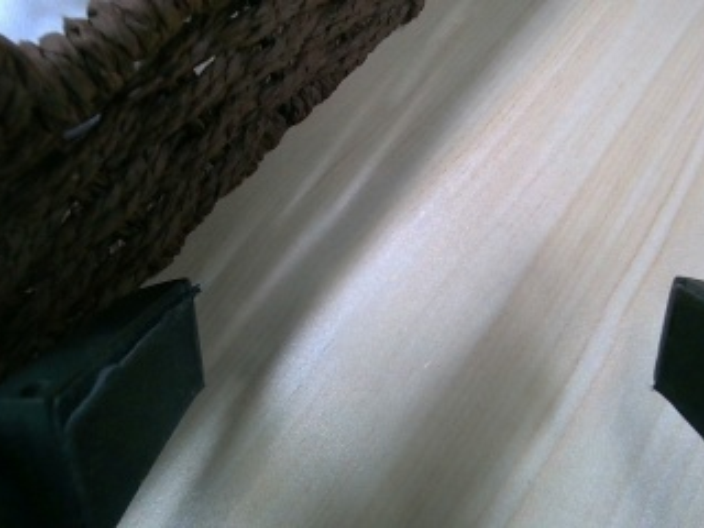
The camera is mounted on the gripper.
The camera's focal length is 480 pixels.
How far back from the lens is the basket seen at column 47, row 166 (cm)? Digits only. 8.0
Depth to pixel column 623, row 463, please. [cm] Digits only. 10.8
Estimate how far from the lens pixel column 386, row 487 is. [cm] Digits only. 10.6
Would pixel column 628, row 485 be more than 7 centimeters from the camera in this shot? yes
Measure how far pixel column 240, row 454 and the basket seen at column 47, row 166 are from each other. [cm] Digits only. 6.9
